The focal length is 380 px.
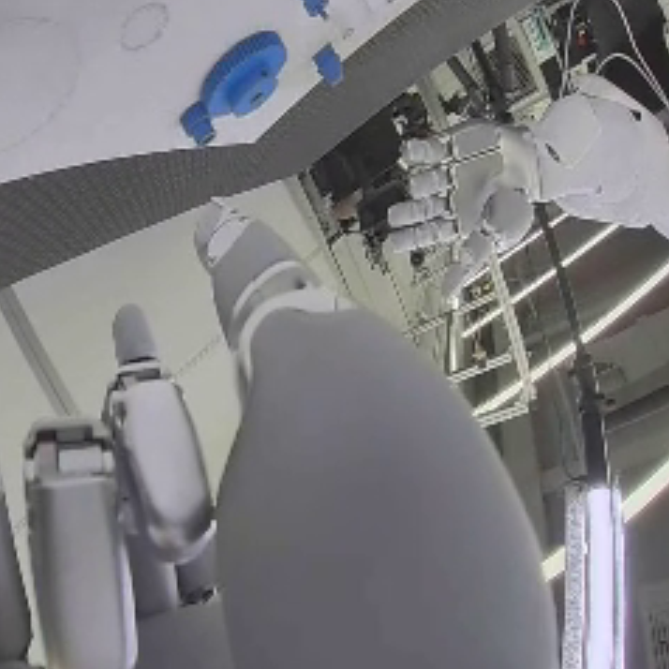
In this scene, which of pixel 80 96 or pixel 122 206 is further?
pixel 122 206

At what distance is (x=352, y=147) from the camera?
1.993 metres

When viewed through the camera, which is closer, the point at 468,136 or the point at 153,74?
the point at 153,74

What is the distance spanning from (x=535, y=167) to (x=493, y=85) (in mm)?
563

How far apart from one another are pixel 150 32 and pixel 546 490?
345.3 cm

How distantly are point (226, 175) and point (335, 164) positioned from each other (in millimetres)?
1595

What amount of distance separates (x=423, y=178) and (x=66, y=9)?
12.20 inches

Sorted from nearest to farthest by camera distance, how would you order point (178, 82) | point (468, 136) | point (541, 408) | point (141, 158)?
point (178, 82), point (141, 158), point (468, 136), point (541, 408)

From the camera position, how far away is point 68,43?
0.351 ft

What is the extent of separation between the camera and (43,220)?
0.712 feet

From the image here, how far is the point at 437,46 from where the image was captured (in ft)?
1.665

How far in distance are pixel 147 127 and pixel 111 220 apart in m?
0.140

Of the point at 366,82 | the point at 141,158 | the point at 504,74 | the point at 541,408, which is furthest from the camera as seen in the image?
the point at 541,408

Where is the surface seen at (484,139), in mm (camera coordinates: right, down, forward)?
(145, -145, 337)

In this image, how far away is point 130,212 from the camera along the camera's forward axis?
1.145 ft

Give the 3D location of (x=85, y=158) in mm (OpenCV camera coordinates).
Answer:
(-148, -92, 193)

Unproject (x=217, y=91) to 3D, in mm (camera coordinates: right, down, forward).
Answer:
(-67, -123, 214)

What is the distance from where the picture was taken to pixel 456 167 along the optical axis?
1.140 feet

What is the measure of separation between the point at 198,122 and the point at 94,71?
0.100 meters

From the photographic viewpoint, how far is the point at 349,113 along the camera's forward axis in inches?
23.38

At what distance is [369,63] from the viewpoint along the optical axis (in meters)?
0.405

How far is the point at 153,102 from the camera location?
19.6cm
